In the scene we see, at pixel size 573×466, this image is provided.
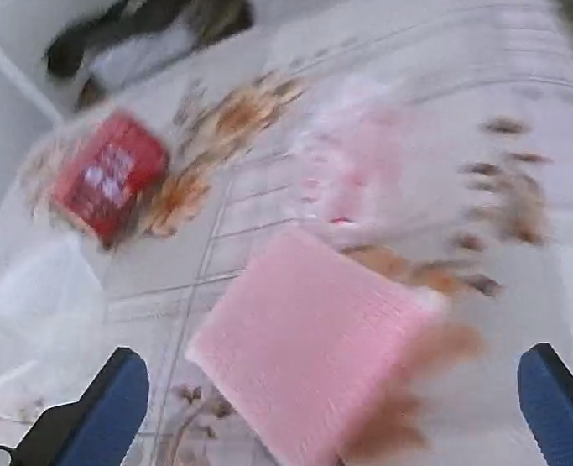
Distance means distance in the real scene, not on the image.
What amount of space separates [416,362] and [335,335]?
0.03 m

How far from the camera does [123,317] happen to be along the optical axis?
0.32 meters

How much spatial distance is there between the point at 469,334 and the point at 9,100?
1642 millimetres

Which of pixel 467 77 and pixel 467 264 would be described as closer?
pixel 467 264

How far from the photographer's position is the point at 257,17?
1084 millimetres

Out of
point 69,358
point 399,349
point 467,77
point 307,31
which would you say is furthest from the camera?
point 307,31

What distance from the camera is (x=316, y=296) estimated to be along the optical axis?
0.21m

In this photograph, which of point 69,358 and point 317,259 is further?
point 69,358

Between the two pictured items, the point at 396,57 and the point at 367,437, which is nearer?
the point at 367,437

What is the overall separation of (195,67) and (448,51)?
0.30 metres

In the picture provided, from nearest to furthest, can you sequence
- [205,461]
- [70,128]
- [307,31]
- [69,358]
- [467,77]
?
[205,461] → [467,77] → [69,358] → [307,31] → [70,128]

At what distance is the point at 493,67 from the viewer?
0.900ft

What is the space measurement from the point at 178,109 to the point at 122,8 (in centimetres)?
82.5

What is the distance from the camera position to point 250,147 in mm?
359

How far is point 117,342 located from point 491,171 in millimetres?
237

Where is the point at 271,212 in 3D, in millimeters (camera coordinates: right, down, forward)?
(-9, -12, 301)

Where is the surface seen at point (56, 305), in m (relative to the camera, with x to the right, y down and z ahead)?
(-0.181, 0.057, 0.376)

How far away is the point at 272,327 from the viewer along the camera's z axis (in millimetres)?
215

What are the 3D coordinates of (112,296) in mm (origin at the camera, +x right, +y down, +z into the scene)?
(-119, 44, 339)

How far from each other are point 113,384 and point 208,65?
1.492 ft

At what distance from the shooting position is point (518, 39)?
0.28 metres

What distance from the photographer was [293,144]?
33.3cm

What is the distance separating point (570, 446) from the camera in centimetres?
7.7
